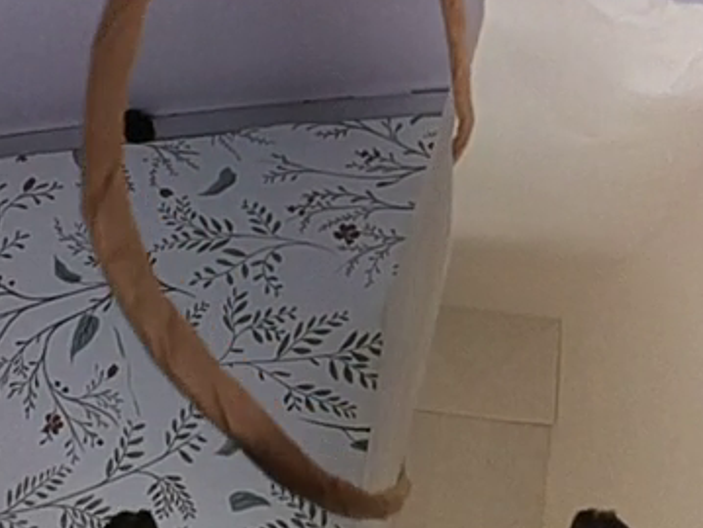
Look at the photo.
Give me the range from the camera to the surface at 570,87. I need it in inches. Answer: 8
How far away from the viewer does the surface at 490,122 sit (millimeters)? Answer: 228
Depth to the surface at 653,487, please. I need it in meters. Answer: 0.25
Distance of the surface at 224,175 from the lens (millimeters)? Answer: 444
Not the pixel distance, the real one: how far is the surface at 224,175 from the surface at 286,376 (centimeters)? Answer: 14
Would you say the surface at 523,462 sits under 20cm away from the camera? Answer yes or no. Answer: no
